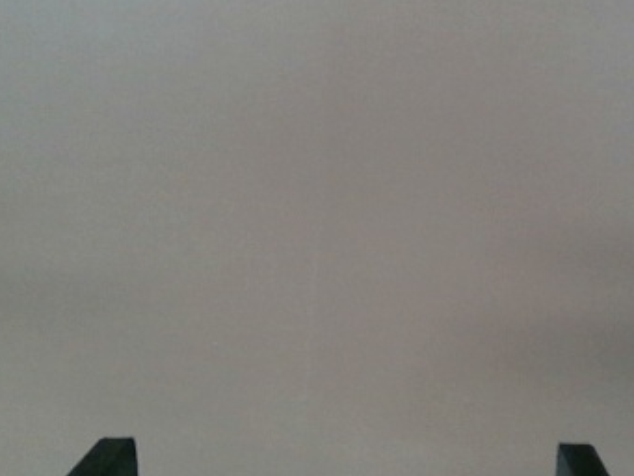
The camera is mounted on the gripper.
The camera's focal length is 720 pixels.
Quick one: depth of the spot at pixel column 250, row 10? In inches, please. Around 22.4 in
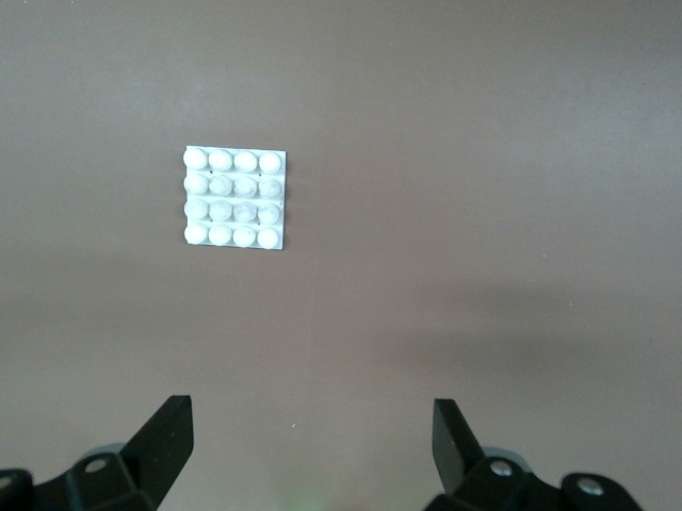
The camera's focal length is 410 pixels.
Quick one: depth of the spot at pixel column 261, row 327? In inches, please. Around 22.6 in
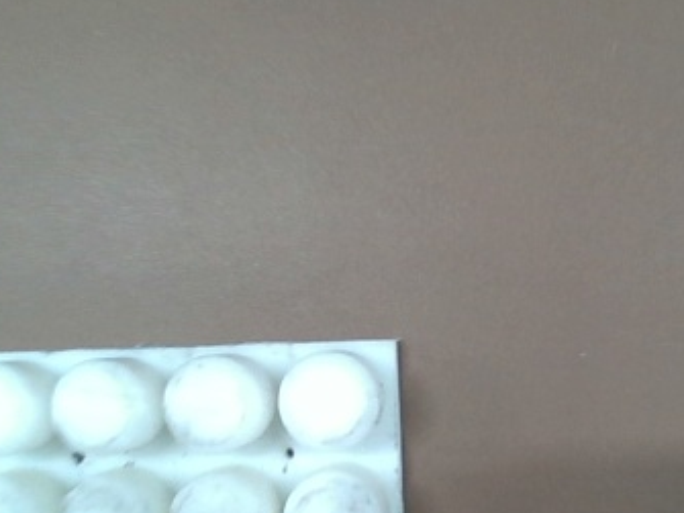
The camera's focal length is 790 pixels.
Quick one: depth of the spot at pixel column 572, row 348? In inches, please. Around 8.6 in
